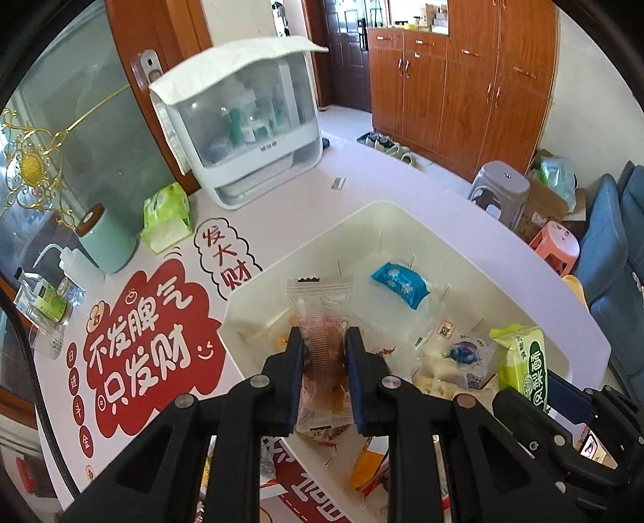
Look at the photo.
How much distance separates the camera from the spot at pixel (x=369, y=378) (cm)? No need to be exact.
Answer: approx. 8 cm
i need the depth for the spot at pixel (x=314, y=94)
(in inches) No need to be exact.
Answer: approx. 14 in
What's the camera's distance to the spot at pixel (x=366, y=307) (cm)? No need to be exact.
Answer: approx. 30 cm
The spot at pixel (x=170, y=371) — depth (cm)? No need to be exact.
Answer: approx. 28 cm
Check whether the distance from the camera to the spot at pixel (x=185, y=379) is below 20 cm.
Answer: nope
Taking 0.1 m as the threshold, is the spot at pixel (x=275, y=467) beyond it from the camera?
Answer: yep
